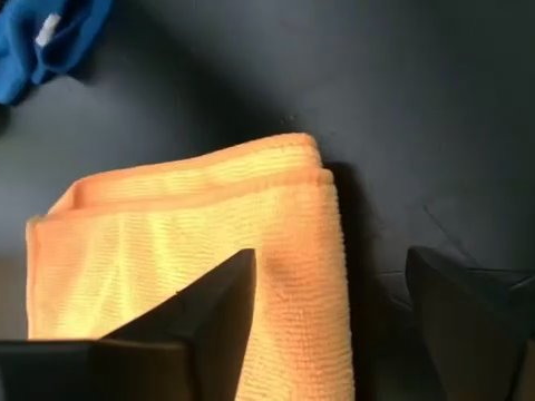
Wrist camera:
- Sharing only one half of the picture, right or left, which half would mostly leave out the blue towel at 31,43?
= right
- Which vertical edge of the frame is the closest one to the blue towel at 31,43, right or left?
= left
